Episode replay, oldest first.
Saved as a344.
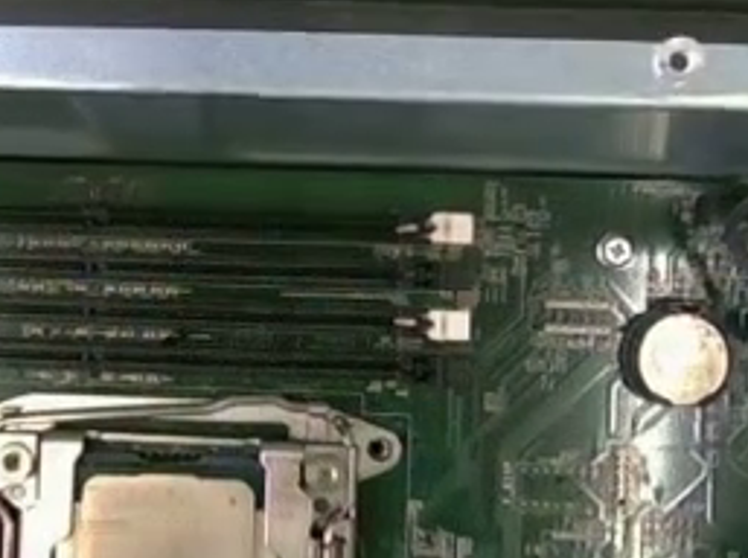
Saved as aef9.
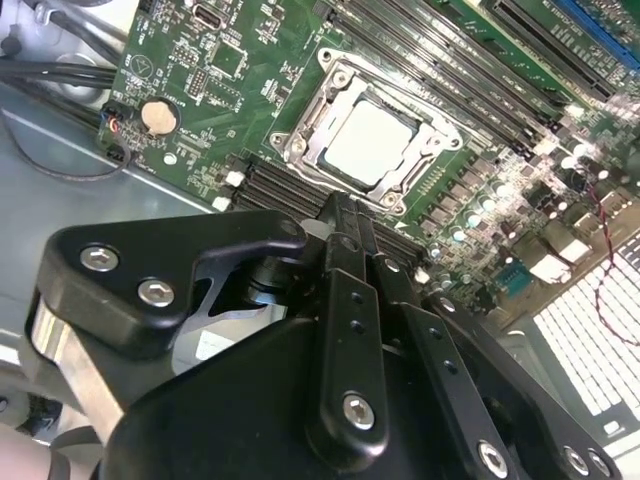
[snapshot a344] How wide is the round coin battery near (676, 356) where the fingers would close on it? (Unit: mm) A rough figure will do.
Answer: 24 millimeters.
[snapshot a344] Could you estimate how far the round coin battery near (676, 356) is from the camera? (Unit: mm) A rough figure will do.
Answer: 255 millimeters.
